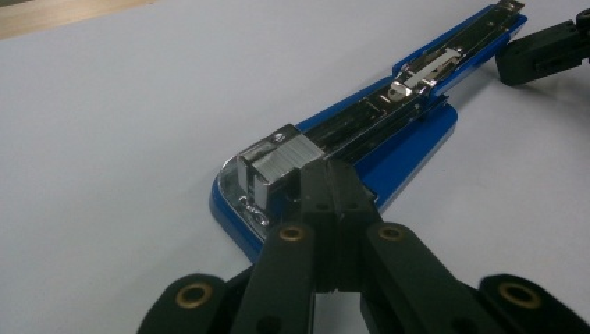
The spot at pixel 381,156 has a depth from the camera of 13.5 cm.
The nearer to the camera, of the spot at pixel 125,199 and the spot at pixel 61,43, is the spot at pixel 125,199.
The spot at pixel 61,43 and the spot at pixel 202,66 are 9.1 cm apart.
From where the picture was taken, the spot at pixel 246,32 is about 21.6 cm away.
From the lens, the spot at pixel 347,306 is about 10.7 cm away.
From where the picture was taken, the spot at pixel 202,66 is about 18.7 cm away.
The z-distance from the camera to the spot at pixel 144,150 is 14.3 cm.
